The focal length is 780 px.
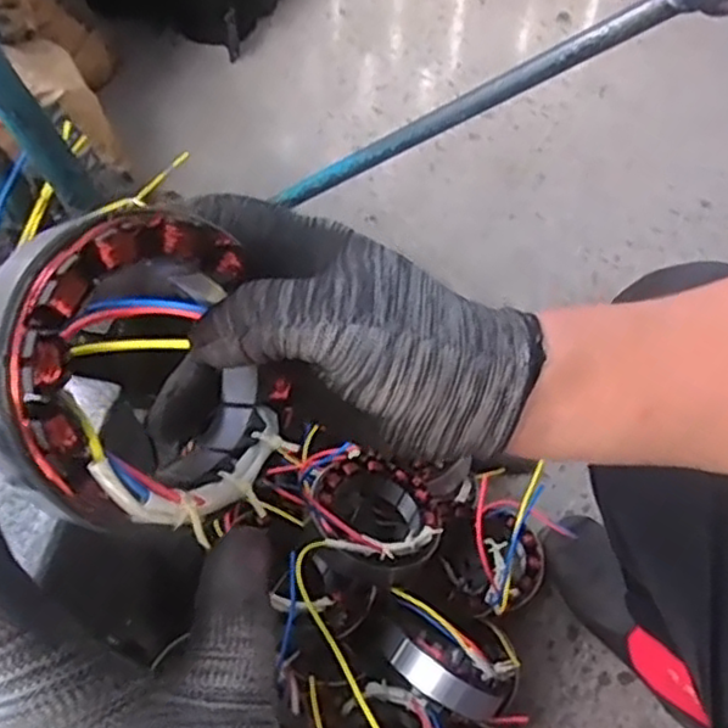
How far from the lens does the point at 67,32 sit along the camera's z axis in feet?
3.798

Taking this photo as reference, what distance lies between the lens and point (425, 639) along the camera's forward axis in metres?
0.628

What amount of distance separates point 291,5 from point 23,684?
1.369 metres

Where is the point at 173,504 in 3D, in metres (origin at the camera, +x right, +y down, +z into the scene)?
(-0.065, 0.049, 0.269)

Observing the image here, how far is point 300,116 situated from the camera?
1.249 m

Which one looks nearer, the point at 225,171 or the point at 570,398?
the point at 570,398

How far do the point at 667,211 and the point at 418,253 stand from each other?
38.2 cm

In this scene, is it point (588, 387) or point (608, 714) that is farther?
point (608, 714)

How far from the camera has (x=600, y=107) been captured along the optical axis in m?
1.231

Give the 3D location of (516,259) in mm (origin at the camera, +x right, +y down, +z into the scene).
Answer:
(210, -140, 1058)

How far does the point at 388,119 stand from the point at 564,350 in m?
1.008

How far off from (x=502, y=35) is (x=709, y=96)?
0.378 m

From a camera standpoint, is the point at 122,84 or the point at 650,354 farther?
the point at 122,84

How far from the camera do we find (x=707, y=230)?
1.129 m

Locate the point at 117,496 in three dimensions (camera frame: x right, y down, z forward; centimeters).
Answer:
(-8.0, 4.4, 25.9)

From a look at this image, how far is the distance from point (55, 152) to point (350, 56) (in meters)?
0.912

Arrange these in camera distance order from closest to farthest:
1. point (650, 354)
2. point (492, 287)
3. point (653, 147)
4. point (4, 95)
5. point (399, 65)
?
1. point (650, 354)
2. point (4, 95)
3. point (492, 287)
4. point (653, 147)
5. point (399, 65)

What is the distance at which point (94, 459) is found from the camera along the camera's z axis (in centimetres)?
25.7

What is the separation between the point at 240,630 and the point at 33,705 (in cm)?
6.1

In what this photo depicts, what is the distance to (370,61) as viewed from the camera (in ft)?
4.373

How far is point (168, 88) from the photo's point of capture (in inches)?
49.15

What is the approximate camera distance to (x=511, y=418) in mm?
306

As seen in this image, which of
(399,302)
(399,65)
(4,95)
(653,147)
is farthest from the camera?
(399,65)
